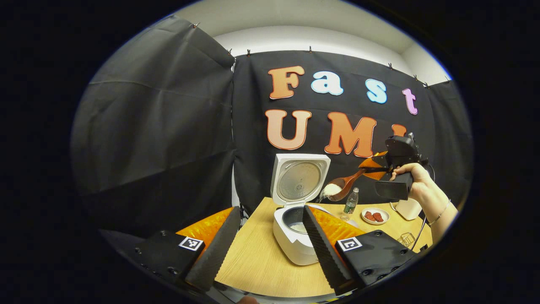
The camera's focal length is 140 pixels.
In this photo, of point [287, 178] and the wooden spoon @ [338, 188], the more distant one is point [287, 178].
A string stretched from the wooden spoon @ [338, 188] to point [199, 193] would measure 0.720 meters.
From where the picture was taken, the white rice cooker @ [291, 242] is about 0.315 meters away.
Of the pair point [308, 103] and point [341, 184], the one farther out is point [308, 103].
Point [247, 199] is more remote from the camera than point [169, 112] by 0.617 meters.
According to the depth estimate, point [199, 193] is 0.686 meters from the camera.
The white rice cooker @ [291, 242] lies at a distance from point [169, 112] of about 0.761 meters.
